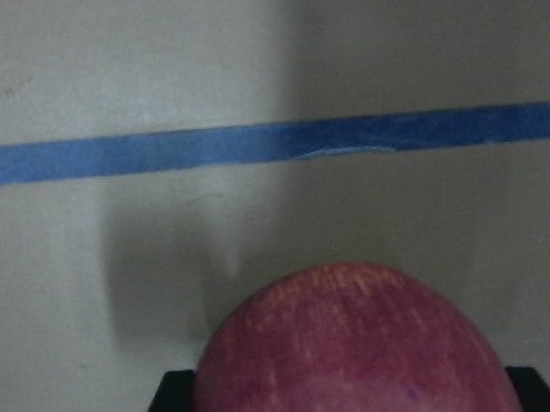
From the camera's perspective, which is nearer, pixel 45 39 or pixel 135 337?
pixel 45 39

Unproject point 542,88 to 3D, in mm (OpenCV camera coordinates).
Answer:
(70, -30, 151)

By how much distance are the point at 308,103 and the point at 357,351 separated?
0.063m

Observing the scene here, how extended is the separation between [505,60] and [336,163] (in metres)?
0.051

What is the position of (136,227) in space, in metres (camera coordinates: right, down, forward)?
(-0.036, 0.005, 0.157)

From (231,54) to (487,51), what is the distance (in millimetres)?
65

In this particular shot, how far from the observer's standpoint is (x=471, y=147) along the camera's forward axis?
0.507 ft

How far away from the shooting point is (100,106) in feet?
0.484

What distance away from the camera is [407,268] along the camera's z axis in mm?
163

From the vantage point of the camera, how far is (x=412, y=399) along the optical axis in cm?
11.5

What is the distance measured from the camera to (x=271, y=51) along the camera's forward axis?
14.5 centimetres

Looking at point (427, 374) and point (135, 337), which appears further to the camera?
point (135, 337)

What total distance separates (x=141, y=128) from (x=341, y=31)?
0.182ft

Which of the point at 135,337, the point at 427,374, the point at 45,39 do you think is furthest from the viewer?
the point at 135,337

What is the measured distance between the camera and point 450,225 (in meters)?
0.161

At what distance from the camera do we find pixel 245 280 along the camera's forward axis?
0.162 metres

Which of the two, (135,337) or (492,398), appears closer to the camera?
(492,398)

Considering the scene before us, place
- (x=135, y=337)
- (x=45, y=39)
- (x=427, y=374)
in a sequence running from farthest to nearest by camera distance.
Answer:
(x=135, y=337), (x=45, y=39), (x=427, y=374)

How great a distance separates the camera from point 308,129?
15.1cm

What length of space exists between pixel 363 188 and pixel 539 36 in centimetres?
5.9

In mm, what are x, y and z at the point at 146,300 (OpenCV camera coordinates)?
(-34, 25, 163)

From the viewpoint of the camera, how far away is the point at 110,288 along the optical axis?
6.35 inches

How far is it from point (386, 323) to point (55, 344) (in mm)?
93
